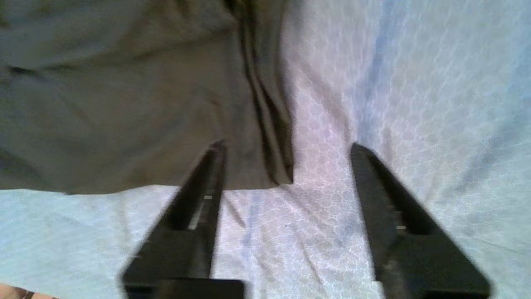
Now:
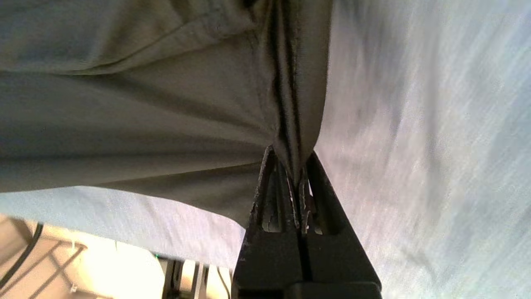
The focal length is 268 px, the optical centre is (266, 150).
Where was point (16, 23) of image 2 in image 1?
[99, 169]
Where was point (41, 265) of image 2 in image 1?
out of view
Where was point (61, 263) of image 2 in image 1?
out of view
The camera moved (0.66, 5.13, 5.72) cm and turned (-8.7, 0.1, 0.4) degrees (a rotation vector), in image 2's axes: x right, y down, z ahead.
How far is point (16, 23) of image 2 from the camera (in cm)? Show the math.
Same point in image 1: (99, 169)
Lens distortion: small
Corrected for the turn = (99, 169) rotated by (8.7, -0.1, -0.4) degrees = (98, 129)
Disparity in y = 129 − 23 = 106 px
Pixels from centre = 129 − 150 = -21 px
Depth = (focal length × move down − pixels from centre × move ahead) ÷ disparity = (268 × 5.13 − (-21) × 5.72) ÷ 106 = (1374.84 − (-120.12)) ÷ 106 = 1494.96 ÷ 106 = 14.1 cm
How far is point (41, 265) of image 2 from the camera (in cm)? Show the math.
Same point in image 1: out of view, so can't triangulate
Depth ≈ 128.8 cm
